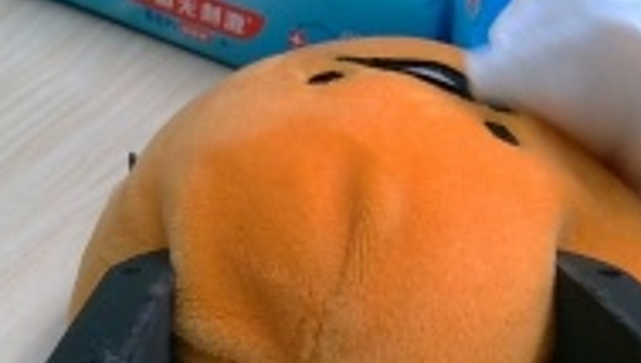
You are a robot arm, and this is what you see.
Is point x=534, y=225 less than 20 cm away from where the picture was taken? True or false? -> true
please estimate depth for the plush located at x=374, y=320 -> ~8 cm
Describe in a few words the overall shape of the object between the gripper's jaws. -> Rounded and bulging
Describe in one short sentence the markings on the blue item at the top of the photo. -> It has a red patch with white characters printed on it.
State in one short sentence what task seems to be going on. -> The gripper seems to be grasping a soft orange toy to pick it up or move it.
